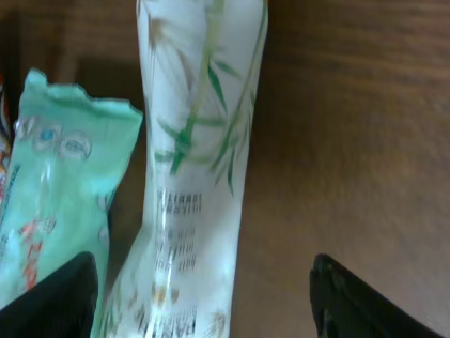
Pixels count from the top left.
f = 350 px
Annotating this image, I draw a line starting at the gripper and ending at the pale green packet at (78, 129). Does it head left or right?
left
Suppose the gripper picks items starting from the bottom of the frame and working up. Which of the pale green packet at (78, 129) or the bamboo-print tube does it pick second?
the bamboo-print tube
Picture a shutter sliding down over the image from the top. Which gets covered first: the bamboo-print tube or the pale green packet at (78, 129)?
the bamboo-print tube
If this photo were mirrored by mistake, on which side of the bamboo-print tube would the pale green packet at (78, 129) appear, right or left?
right
